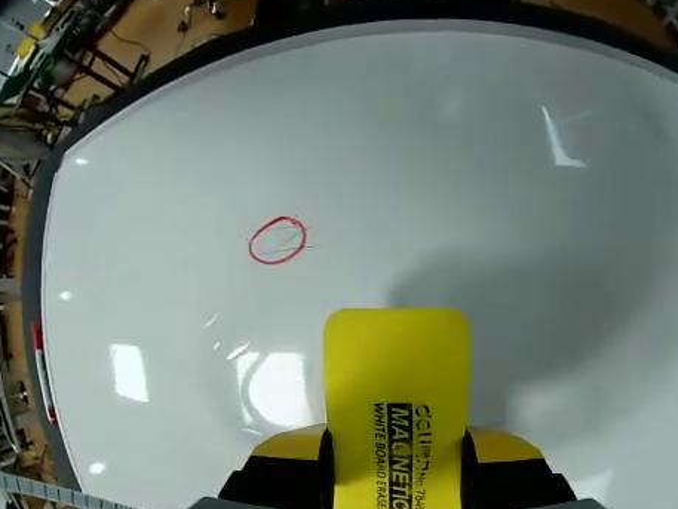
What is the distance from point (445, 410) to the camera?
0.09 meters

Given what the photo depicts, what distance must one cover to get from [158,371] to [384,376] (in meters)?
0.18

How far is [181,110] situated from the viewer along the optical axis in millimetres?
214

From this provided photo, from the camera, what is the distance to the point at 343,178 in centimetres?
16.8

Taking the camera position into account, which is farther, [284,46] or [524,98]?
[284,46]

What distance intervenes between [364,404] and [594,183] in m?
0.17

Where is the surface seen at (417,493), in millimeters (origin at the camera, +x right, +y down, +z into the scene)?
(23, 79, 80)

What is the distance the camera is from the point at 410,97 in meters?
0.17

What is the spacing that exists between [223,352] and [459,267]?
0.472 ft

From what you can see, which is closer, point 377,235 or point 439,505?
point 439,505

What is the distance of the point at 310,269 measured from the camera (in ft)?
0.54

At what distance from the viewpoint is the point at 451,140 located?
0.509 ft

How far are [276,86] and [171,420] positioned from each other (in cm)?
24.3

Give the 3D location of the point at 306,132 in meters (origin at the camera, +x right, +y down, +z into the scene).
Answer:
(-0.022, -0.073, 0.178)

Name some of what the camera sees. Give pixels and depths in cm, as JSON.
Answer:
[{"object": "eraser", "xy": [396, 422], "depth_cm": 8.8}]

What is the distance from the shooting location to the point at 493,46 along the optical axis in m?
0.16

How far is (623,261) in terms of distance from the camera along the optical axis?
0.12 m

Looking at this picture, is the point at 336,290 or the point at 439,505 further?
the point at 336,290
